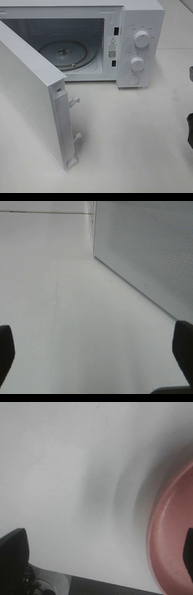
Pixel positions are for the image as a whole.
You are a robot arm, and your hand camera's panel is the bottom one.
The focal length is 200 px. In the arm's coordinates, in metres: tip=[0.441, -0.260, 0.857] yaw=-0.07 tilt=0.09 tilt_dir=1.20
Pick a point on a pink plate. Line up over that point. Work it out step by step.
Pink plate: at (174, 526)
Spot straight below the gripper: (101, 494)
Gap right in the image ~ 0.080 m
Gap up in the image ~ -0.036 m
Image right, in the arm's axes = (cos(yaw), sin(yaw)) = (cos(-0.07), sin(-0.07)) = (0.998, -0.070)
Image up, in the arm's axes = (-sin(yaw), cos(yaw)) = (0.070, 0.998)
Move = gap right * image right + gap up * image up = 0.080 * (0.998, -0.070) + (-0.036) * (0.070, 0.998) = (0.077, -0.042) m
Target = tip + move = (0.441, -0.260) + (0.077, -0.042) = (0.518, -0.302) m
Distance to move = sqrt(0.077**2 + (-0.042)**2) = 0.088 m
Lined up to begin with (within 0.02 m)? 0.088 >= 0.02, so no
